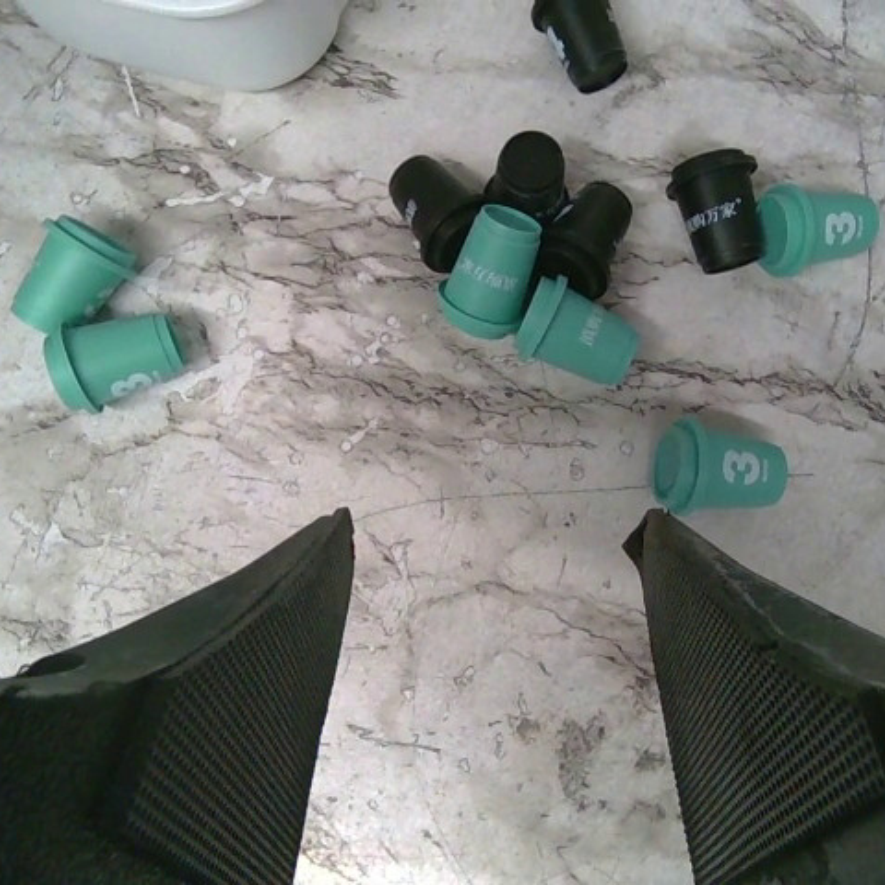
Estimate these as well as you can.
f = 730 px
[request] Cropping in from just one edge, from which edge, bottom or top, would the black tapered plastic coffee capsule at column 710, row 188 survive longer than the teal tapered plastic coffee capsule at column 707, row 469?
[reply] bottom
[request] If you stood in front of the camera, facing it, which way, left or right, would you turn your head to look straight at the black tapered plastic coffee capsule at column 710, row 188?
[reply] left
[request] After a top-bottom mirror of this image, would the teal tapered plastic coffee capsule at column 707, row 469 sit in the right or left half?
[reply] right
